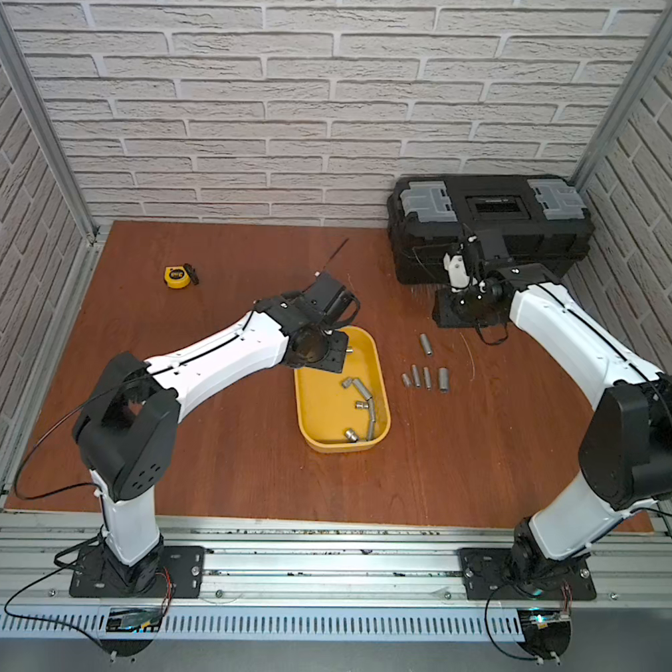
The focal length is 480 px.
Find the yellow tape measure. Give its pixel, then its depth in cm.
(177, 278), 110.3 cm
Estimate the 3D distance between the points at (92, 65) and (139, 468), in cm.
79.8
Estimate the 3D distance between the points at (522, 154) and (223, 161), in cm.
68.8
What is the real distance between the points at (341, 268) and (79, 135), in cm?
66.3
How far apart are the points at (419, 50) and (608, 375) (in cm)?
68.7
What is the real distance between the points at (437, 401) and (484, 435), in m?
0.103
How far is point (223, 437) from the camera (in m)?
0.899
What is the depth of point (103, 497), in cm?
53.5
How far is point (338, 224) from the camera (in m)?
1.263
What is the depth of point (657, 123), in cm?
90.4
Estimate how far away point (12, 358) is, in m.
0.943
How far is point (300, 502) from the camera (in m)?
0.828
